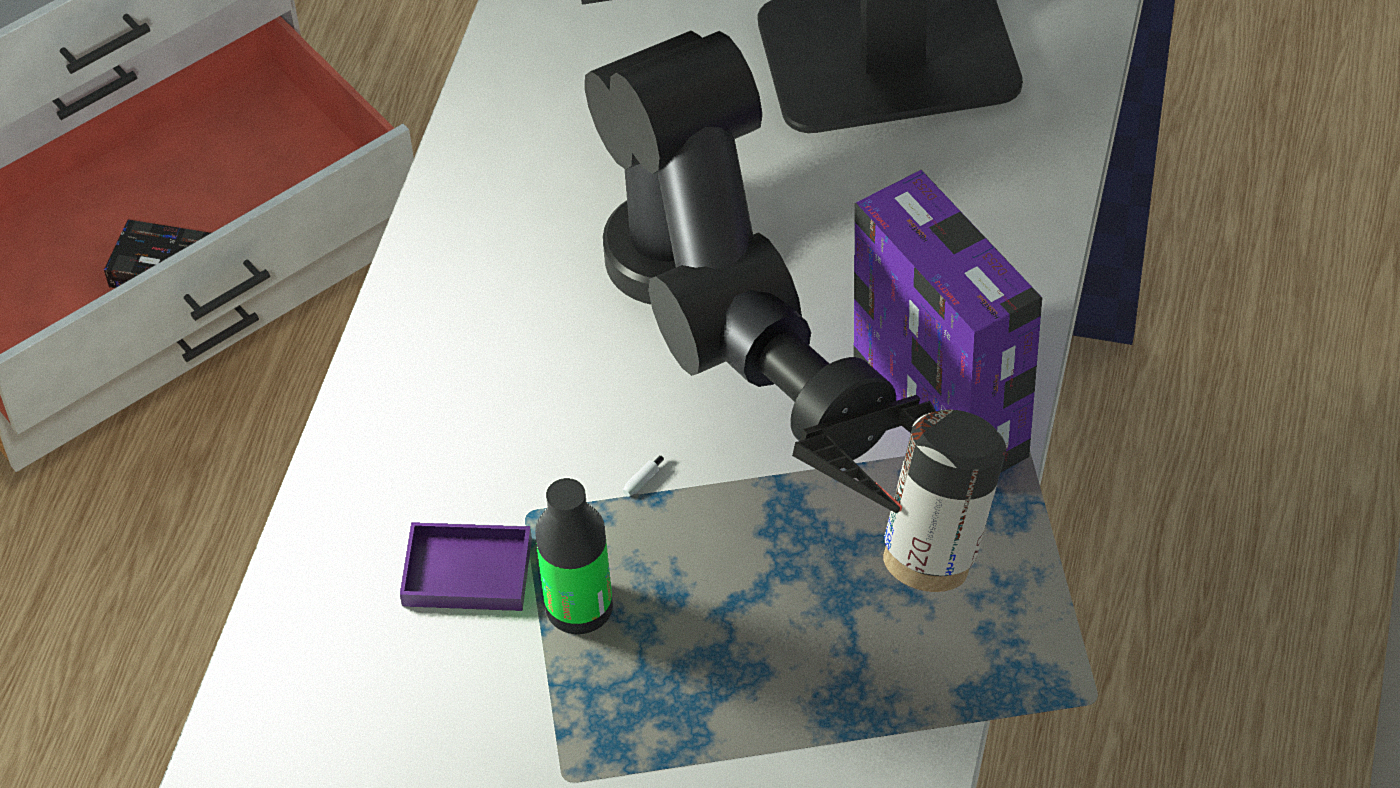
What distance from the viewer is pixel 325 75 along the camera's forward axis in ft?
11.615

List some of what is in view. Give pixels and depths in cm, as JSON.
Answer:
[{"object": "tray", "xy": [466, 566], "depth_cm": 238.1}, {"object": "box", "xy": [944, 310], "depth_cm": 228.2}]

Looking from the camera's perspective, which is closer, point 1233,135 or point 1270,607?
point 1270,607

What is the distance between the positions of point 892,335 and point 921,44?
39.1 centimetres

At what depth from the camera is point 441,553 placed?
239.0 centimetres

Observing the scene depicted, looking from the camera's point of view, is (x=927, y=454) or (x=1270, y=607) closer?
(x=927, y=454)

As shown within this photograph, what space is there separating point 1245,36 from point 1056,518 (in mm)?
854

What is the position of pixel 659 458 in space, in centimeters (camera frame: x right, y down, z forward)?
(-3.3, 5.3, 243.4)

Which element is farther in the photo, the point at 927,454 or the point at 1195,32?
the point at 1195,32

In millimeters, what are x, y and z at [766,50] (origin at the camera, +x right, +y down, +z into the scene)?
(61, -313, 2720)

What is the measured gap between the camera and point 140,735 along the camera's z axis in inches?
133.68

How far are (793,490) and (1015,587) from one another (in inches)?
7.87

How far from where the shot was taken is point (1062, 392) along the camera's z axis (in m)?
3.654

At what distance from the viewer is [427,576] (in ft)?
7.797

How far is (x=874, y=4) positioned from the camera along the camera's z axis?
262.8 centimetres

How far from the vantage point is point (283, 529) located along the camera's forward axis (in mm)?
2415

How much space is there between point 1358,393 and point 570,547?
1.653m

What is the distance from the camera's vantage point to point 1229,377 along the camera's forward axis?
144.06 inches
